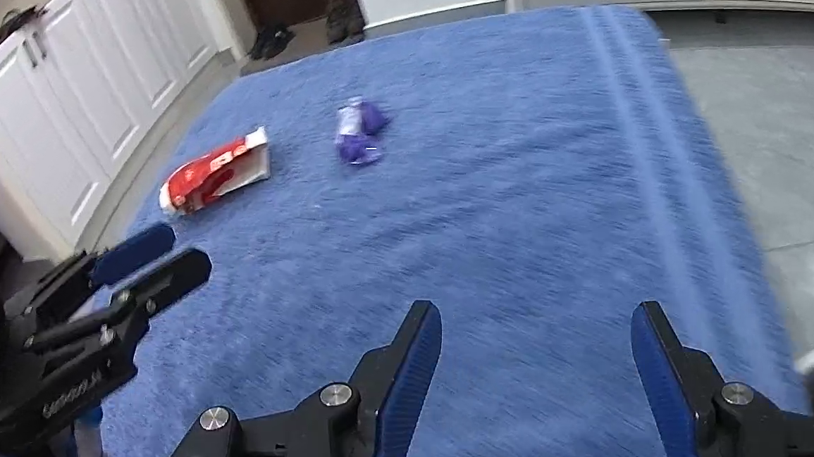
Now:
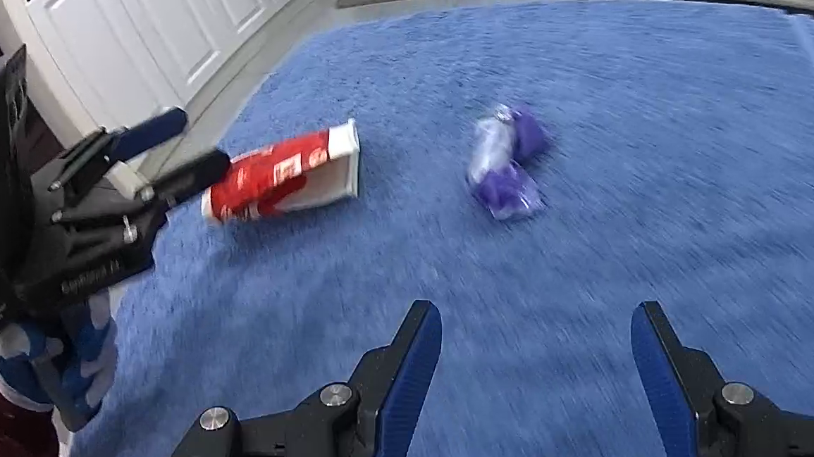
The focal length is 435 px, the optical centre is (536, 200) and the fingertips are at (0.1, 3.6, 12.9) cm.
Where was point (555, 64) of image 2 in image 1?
[397, 74]
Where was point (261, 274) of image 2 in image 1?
[206, 242]
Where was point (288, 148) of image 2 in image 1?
[219, 151]
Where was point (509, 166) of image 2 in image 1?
[359, 134]
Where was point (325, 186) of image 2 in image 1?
[247, 172]
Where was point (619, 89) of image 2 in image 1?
[439, 82]
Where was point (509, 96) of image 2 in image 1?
[366, 99]
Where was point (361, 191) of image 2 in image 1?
[271, 173]
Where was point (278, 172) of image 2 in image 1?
[214, 164]
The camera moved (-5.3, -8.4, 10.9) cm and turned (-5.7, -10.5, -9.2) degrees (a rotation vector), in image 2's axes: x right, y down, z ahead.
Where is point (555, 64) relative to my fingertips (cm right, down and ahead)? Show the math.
Same point in image 1: (397, 74)
Lens distortion: too large to triangulate
Depth by eye ≈ 30.3 cm
Right of the camera ≈ 1.3 cm
Down from the camera ≈ -9.8 cm
From the fingertips = (right, down, depth) - fingertips = (1.3, -9.8, 30.3) - (0.1, 3.6, 12.9) = (1.2, -13.4, 17.4) cm
Is that point where the fingertips would close? no
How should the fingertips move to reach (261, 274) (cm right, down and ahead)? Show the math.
Same point in image 1: (206, 242)
Lens distortion: too large to triangulate
Depth by eye ≈ 22.7 cm
Right of the camera ≈ -17.0 cm
Down from the camera ≈ 4.6 cm
From the fingertips = (right, down, depth) - fingertips = (-17.0, 4.6, 22.7) - (0.1, 3.6, 12.9) = (-17.1, 1.0, 9.8) cm
Is that point where the fingertips would close? no
